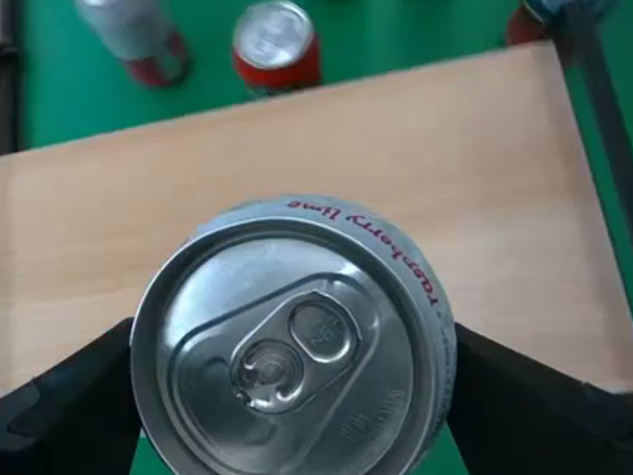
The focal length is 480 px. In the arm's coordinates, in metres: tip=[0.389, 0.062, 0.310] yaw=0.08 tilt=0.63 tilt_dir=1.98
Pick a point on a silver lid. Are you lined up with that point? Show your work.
Silver lid: at (276, 29)
Going straight down, the gripper lands at: (293, 341)
Error right in the picture ≈ -0.034 m
Error up in the picture ≈ 0.230 m
Picture right, in the arm's axes = (cos(yaw), sin(yaw)) = (cos(0.08), sin(0.08)) = (0.997, 0.080)
Picture up, in the arm's axes = (-sin(yaw), cos(yaw)) = (-0.080, 0.997)
Move = error right × picture right + error up × picture up = -0.034 × (0.997, 0.080) + 0.230 × (-0.080, 0.997) = (-0.052, 0.227) m
Goal = tip + move = (0.389, 0.062) + (-0.052, 0.227) = (0.337, 0.289) m
Length of the move = √((-0.052)² + 0.227²) = 0.233 m
Lined up (within 0.02 m)? 0.233 ≥ 0.02, so no
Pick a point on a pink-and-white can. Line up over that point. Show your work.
Pink-and-white can: at (163, 51)
Going straight down, the gripper lands at: (293, 341)
Error right in the picture ≈ -0.151 m
Error up in the picture ≈ 0.284 m
Picture right, in the arm's axes = (cos(yaw), sin(yaw)) = (cos(0.08), sin(0.08)) = (0.997, 0.080)
Picture up, in the arm's axes = (-sin(yaw), cos(yaw)) = (-0.080, 0.997)
Move = error right × picture right + error up × picture up = -0.151 × (0.997, 0.080) + 0.284 × (-0.080, 0.997) = (-0.173, 0.271) m
Goal = tip + move = (0.389, 0.062) + (-0.173, 0.271) = (0.216, 0.333) m
Length of the move = √((-0.173)² + 0.271²) = 0.322 m
Lined up before the move (within 0.02 m)? 0.322 ≥ 0.02, so no
